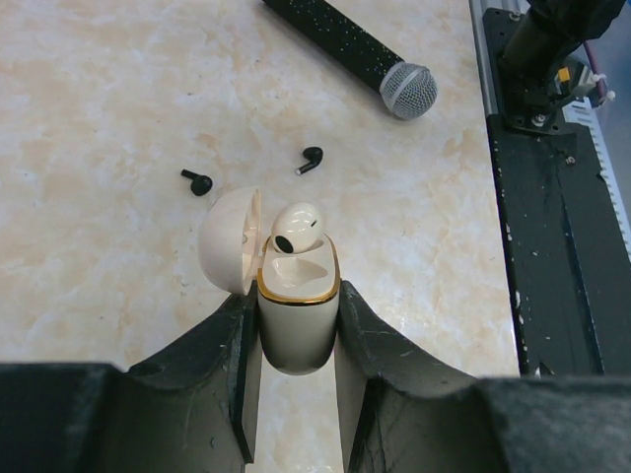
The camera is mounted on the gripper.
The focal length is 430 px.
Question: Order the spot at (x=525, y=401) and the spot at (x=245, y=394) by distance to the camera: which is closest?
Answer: The spot at (x=525, y=401).

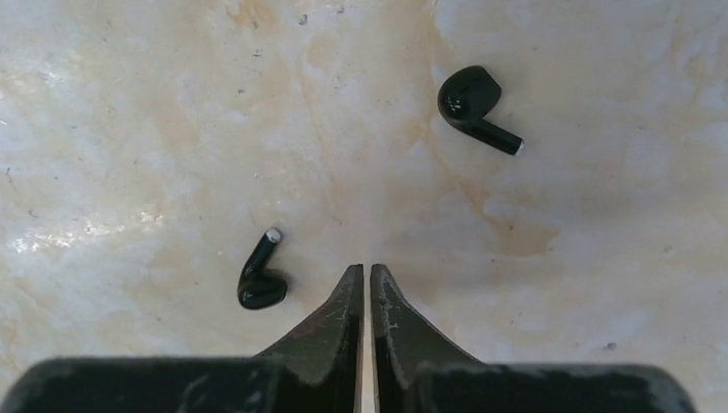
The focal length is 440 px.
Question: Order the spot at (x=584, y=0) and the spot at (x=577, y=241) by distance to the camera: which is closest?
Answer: The spot at (x=584, y=0).

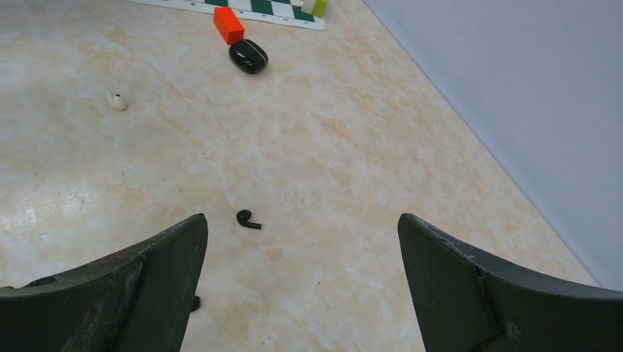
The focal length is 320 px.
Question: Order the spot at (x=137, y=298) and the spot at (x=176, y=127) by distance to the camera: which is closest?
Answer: The spot at (x=137, y=298).

